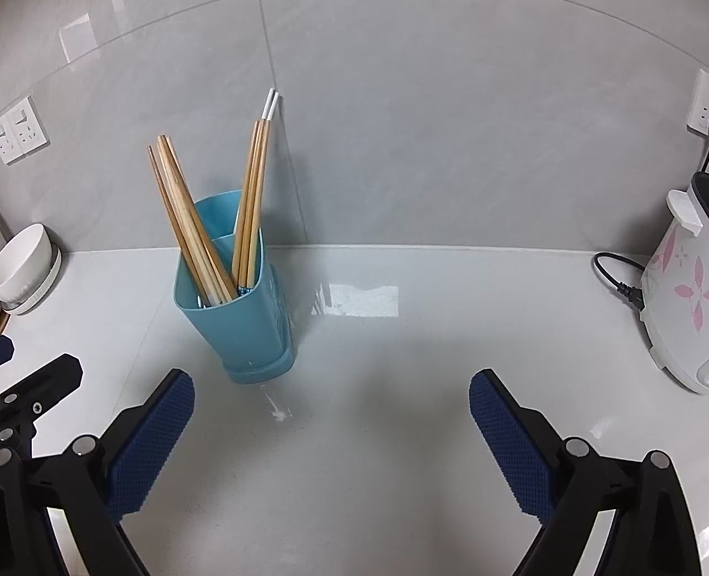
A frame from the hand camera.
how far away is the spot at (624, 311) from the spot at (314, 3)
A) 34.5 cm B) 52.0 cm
B
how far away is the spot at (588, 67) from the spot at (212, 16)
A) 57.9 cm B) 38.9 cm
B
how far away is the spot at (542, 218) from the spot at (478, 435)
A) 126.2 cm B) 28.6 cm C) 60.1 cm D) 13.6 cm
B
